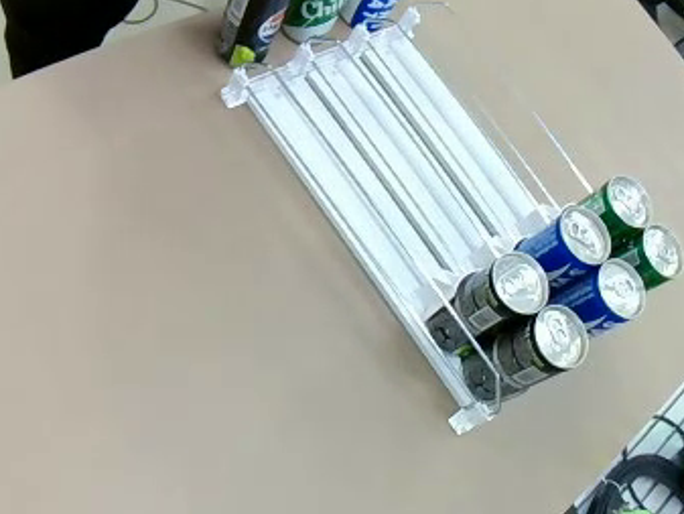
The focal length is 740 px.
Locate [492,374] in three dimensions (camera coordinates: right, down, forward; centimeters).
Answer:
(12.8, 9.9, 61.0)

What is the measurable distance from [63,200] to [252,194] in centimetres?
16.4

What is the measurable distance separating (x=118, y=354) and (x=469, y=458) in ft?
1.022

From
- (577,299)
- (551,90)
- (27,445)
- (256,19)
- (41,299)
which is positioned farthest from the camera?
(551,90)

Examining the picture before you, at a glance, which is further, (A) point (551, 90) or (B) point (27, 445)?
(A) point (551, 90)

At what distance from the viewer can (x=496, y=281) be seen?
1.795 ft

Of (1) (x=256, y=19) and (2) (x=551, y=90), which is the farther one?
(2) (x=551, y=90)

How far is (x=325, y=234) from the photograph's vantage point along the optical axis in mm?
654

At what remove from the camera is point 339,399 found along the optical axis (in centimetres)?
59.9

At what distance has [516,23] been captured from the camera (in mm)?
878

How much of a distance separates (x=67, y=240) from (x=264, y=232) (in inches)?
6.59

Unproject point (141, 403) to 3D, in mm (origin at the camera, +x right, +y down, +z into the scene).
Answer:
(-153, 109, 537)

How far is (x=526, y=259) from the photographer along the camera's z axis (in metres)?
0.566

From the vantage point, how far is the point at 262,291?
2.001ft

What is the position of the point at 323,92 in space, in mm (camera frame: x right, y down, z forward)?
(-18, -161, 709)

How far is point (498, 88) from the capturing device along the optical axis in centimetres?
81.6

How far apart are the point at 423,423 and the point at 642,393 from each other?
0.272m

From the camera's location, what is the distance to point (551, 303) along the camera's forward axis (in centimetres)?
61.7

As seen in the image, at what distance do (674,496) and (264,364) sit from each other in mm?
625

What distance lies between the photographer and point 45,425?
0.503 metres

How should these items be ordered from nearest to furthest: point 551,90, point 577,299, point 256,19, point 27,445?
point 27,445, point 577,299, point 256,19, point 551,90

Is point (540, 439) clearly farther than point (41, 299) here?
Yes

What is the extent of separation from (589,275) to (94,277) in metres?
0.402
